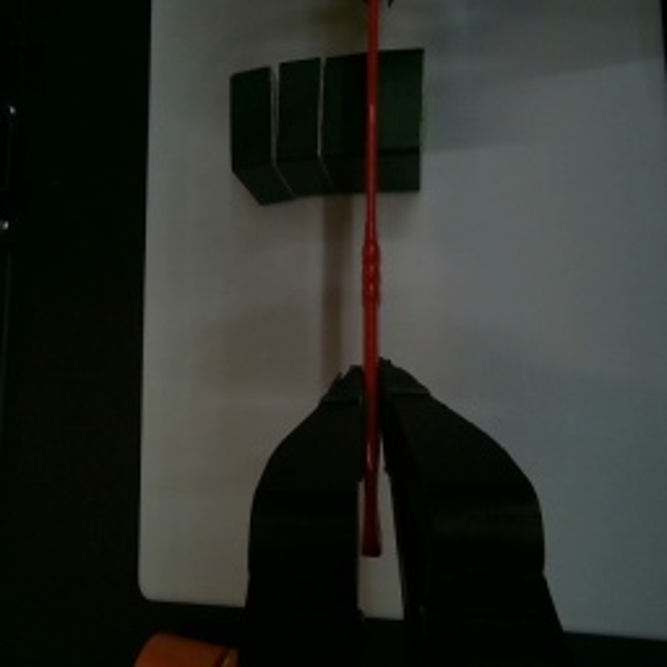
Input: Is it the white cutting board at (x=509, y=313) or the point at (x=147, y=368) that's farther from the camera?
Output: The point at (x=147, y=368) lies farther out.
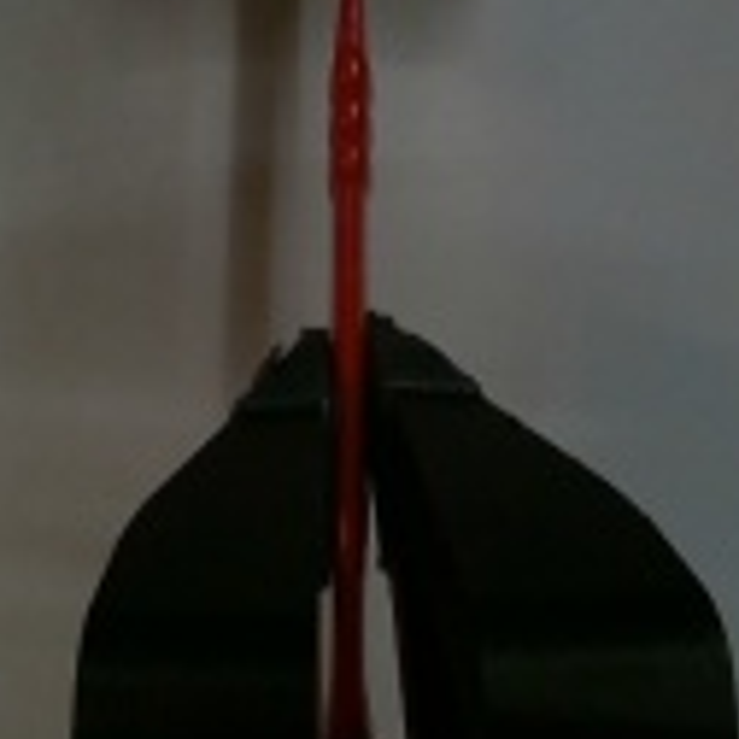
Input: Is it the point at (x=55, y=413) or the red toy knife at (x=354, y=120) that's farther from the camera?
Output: The point at (x=55, y=413) lies farther out.
